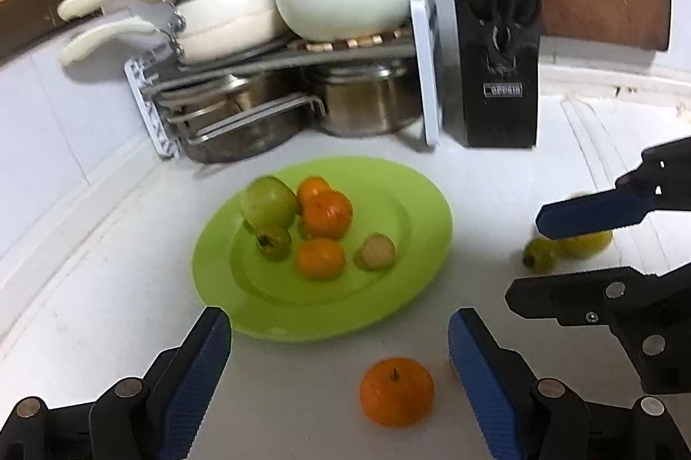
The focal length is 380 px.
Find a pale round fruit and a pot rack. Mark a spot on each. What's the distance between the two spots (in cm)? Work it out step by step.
Pale round fruit: pixel (376, 251), depth ≈ 27.6 cm
Pot rack: pixel (426, 69), depth ≈ 34.3 cm
Gap in the image plane ≈ 17.8 cm
Depth gap = 34.3 − 27.6 = 6.7 cm
Total distance = √(gap in the image plane² + depth gap²) = √(17.8² + 6.7²) = 19.0 cm
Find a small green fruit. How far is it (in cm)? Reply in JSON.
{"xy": [539, 254], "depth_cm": 24.3}
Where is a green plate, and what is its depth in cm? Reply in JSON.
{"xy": [406, 290], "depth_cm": 25.0}
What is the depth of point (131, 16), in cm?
44.9
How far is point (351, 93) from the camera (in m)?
0.434
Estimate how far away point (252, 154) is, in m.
0.488
